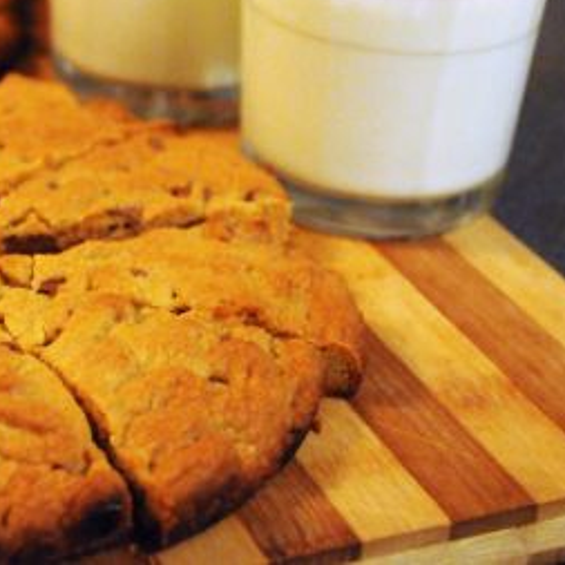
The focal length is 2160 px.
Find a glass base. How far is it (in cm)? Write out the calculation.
Position in the image: (389, 211)
Edges: (293, 213), (490, 208)
Size in pixels = sqrt((490 - 293)**2 + (213 - 208)**2) = 197 px
Actual size ~ 5.3 cm
Depth = focal length * actual size / size in pixels = 2160 * 5.3 / 197 = 58.1 cm
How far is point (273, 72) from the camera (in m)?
0.575
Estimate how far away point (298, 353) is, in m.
0.508
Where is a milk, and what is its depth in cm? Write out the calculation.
Position in the image: (385, 52)
Edges: (244, 59), (534, 41)
Size in pixels = sqrt((534 - 244)**2 + (59 - 41)**2) = 291 px
Actual size ~ 7.5 cm
Depth = focal length * actual size / size in pixels = 2160 * 7.5 / 291 = 55.7 cm
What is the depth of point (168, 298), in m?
0.519
